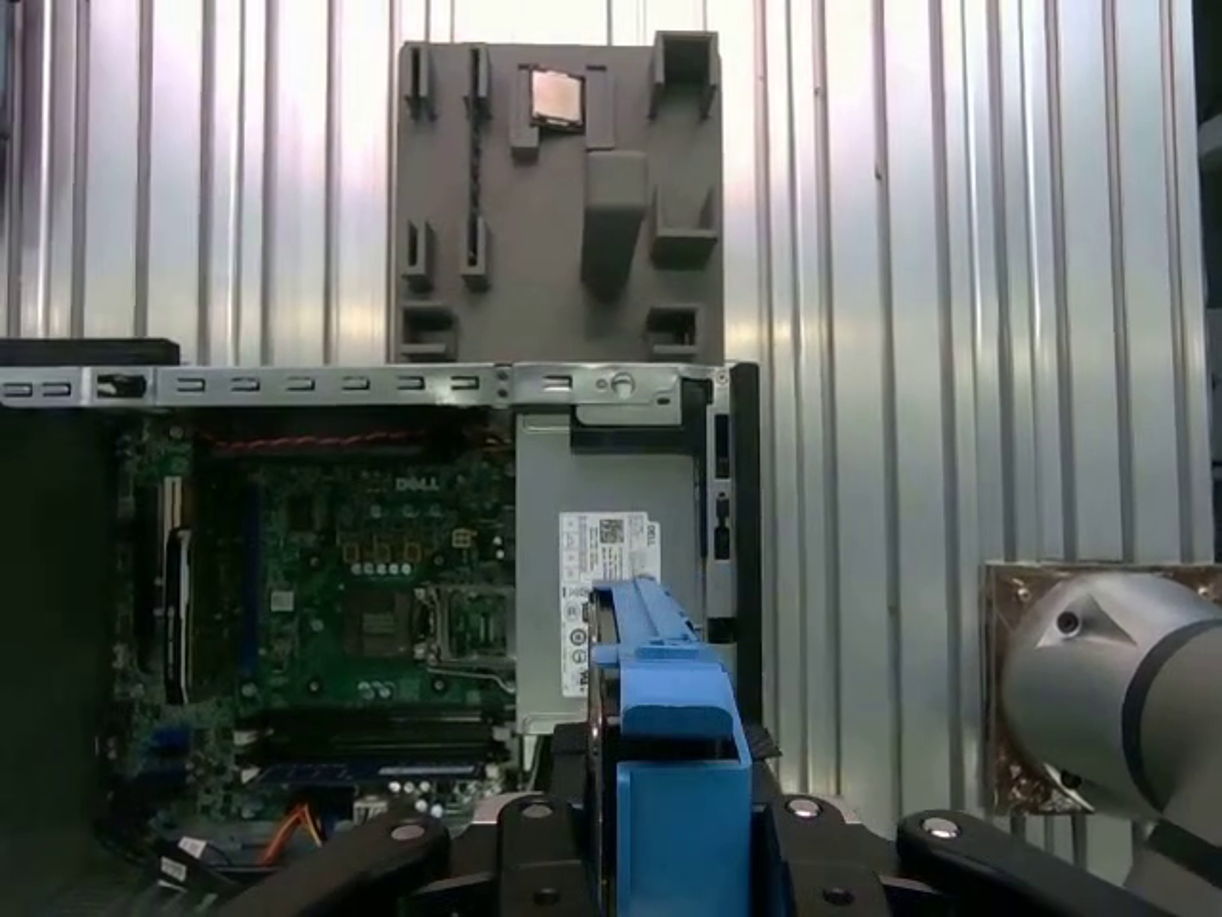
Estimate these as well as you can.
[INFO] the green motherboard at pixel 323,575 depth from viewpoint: 0.457 m.
